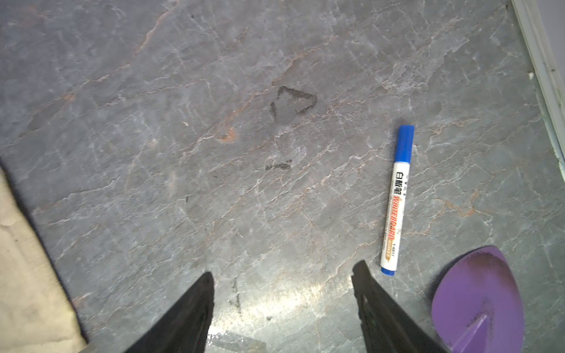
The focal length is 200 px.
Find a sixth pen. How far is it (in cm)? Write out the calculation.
Location: (397, 201)
Endpoints: (387, 274), (406, 125)
Apparent size = √((406 − 387)² + (274 − 125)²) = 150 px
True size ≈ 13.6 cm
Depth = focal length × true size / apparent size = 200 × 13.6 / 150 = 18.1 cm
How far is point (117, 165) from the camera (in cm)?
21.2
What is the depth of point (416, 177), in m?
0.201
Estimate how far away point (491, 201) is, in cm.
19.9
